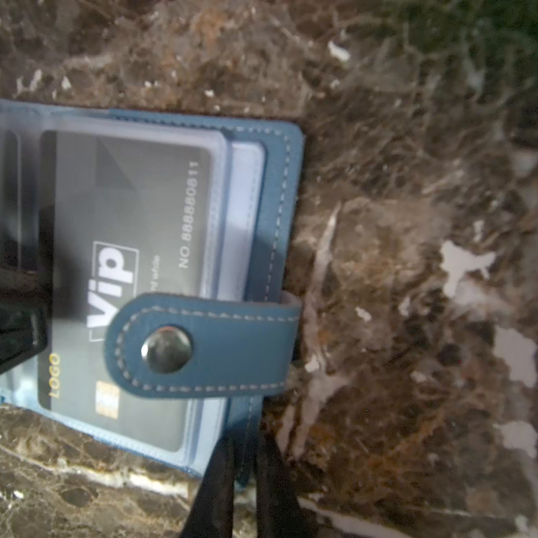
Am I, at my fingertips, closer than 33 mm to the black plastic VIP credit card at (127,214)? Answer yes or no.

No.

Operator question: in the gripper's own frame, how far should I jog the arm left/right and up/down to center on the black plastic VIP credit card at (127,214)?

32 mm to the left, then 64 mm up.

